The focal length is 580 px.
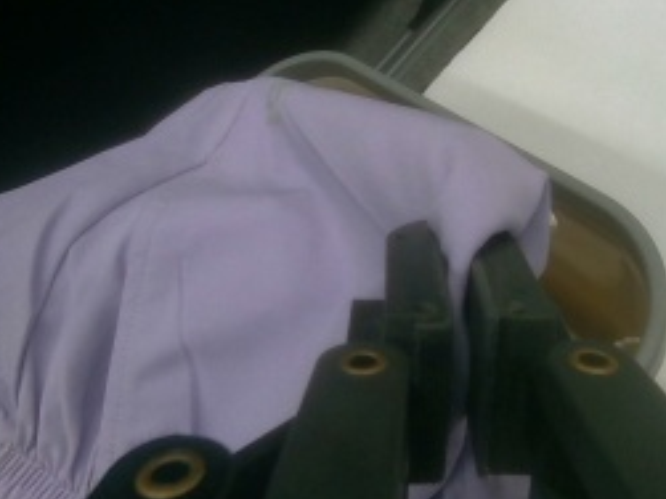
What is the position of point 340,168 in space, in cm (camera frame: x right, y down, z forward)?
(0.3, -2.3, 16.5)

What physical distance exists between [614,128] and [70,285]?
0.774 ft

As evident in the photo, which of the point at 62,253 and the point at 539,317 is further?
the point at 62,253

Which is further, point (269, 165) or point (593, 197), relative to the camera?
point (269, 165)

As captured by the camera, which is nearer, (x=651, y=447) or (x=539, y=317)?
(x=651, y=447)

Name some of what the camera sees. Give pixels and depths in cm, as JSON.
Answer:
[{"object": "garment", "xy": [179, 269], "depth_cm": 18.2}]

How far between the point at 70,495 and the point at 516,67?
0.900 feet

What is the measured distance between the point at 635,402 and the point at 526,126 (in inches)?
9.69

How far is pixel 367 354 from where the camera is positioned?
72 mm

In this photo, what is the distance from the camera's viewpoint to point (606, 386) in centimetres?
6.3

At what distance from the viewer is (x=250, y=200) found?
0.183 meters

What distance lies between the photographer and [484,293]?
8.2 cm

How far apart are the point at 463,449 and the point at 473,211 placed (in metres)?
0.041

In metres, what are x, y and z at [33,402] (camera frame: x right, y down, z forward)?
(-0.090, 0.046, 0.186)

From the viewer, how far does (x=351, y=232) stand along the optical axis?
0.163 m

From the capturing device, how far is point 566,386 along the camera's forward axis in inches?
2.49

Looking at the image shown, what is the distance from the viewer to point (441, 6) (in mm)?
1402

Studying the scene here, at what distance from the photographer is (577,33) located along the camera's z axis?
293 millimetres
